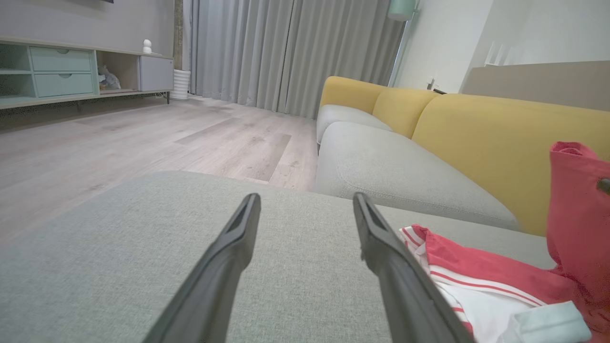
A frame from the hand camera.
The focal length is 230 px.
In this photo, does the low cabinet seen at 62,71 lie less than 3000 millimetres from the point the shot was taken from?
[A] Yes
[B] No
A
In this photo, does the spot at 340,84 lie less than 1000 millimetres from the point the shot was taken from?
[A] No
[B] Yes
A
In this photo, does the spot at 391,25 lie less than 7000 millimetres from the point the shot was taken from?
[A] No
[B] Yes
B
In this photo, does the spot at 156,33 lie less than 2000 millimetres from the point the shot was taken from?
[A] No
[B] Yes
A
